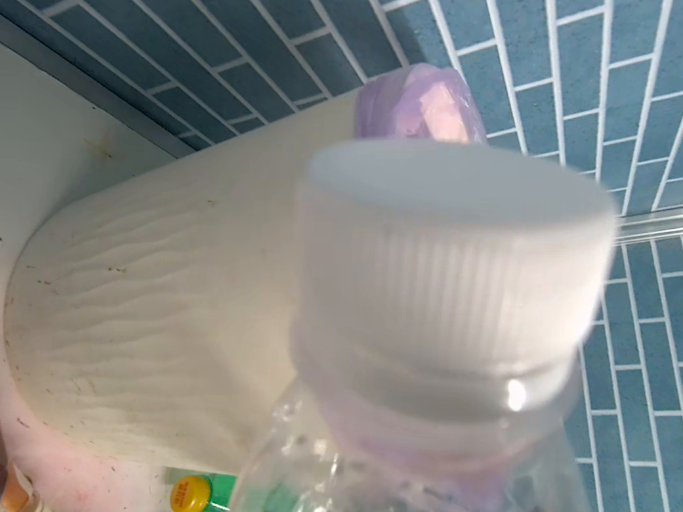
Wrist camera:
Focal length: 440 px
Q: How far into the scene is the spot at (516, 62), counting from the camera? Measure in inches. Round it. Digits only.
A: 15
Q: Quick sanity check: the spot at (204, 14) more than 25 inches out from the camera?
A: No
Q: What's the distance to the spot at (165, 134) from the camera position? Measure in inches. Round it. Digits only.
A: 20
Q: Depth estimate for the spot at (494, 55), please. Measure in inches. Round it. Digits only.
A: 15
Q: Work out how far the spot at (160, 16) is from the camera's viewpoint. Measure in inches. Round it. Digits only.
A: 15
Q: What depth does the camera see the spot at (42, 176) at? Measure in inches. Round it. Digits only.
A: 15
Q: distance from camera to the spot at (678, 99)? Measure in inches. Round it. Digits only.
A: 16
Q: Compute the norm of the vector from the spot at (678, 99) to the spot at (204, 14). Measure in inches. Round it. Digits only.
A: 17
